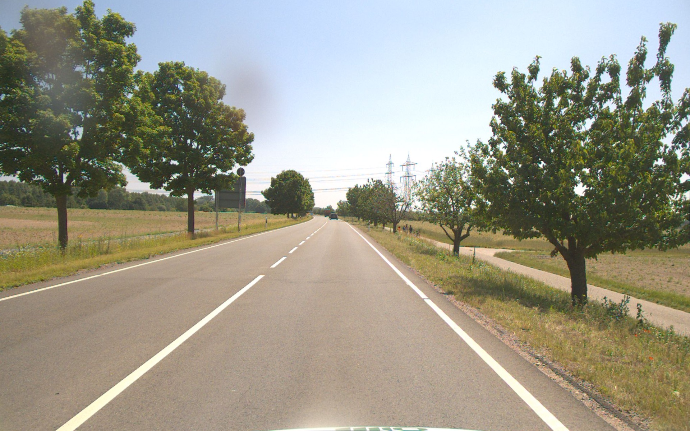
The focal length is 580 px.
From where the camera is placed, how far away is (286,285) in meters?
12.5

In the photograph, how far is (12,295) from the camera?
1024cm

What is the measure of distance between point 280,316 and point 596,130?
7.73m

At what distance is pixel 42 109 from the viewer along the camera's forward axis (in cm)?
1881

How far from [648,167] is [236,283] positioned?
9333 mm

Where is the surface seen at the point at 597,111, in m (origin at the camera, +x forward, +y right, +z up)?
(13.93, 5.92, 2.31)

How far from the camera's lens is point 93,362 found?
592 cm

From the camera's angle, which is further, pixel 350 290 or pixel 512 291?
pixel 512 291

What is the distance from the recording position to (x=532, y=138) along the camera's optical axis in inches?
531

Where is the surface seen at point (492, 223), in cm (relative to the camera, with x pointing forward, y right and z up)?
(1620, 395, -31)

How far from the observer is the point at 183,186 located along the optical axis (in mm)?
34711

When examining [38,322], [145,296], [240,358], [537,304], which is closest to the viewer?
[240,358]

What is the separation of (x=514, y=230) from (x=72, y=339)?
11.2 metres

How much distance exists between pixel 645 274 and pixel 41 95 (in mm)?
28717

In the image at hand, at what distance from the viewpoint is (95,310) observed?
8903 mm

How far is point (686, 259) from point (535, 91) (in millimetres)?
36584

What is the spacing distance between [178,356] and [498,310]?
5.52m

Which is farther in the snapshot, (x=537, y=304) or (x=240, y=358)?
(x=537, y=304)

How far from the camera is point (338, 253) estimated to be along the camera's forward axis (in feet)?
73.3

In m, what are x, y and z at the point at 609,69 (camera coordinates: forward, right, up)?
(12.42, 5.54, 2.92)

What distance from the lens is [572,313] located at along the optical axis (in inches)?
404

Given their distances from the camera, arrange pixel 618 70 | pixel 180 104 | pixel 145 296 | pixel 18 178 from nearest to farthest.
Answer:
pixel 145 296 → pixel 618 70 → pixel 18 178 → pixel 180 104

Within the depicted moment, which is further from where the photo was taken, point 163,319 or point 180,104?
point 180,104
